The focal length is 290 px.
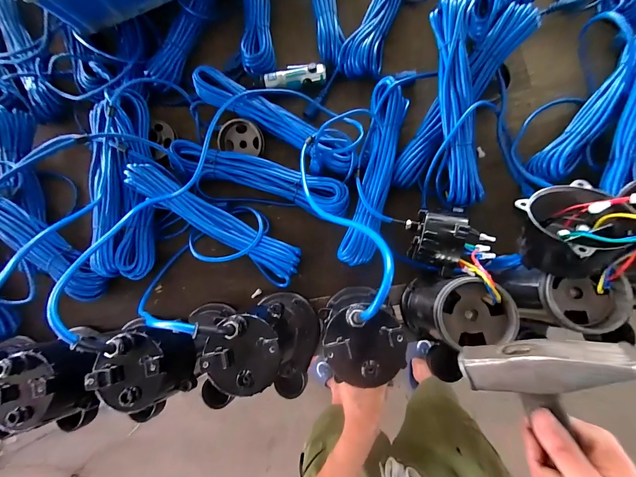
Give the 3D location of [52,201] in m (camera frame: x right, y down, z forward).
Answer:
(-0.582, -0.081, 0.645)

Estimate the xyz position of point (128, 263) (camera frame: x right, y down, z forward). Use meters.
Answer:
(-0.350, 0.046, 0.543)

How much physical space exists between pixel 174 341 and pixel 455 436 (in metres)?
0.52

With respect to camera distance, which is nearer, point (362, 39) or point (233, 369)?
point (233, 369)

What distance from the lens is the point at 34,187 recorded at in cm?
60.9

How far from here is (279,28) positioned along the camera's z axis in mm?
642

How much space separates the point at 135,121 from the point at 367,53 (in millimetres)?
463

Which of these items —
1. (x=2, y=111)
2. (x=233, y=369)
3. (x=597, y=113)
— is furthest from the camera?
(x=2, y=111)

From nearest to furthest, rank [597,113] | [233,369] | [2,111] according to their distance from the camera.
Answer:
[233,369], [597,113], [2,111]

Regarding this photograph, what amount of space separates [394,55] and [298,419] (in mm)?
1435

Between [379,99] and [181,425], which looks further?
[181,425]

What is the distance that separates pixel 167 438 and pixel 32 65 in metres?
1.45

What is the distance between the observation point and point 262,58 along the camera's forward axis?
0.60m

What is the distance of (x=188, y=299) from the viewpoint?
0.58 meters

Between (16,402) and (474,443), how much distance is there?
2.227 ft

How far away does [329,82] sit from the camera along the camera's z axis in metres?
0.60

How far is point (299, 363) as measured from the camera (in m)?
0.49

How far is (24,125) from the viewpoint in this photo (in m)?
0.63

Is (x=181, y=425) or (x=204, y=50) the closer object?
(x=204, y=50)

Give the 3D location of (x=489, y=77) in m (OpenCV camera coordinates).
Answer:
(0.301, -0.283, 0.517)

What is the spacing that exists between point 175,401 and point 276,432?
481 millimetres

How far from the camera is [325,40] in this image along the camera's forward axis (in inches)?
22.51

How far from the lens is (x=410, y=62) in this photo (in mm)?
598
